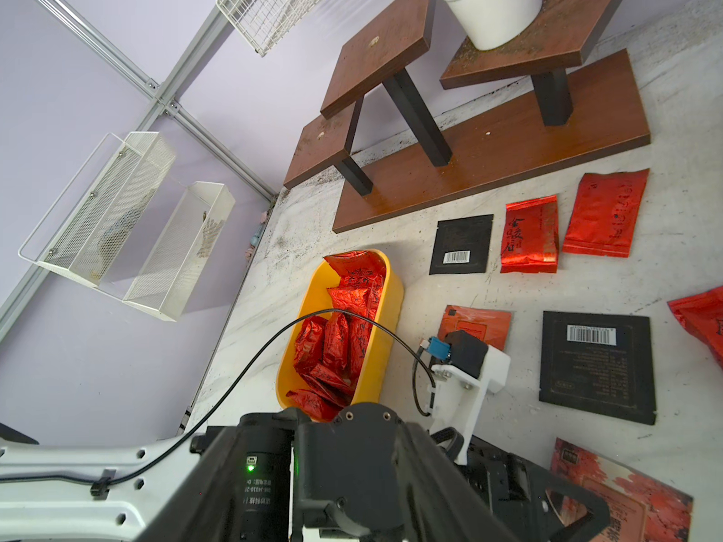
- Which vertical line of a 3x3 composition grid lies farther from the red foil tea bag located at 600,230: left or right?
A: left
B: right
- A
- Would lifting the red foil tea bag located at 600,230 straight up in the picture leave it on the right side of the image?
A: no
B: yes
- B
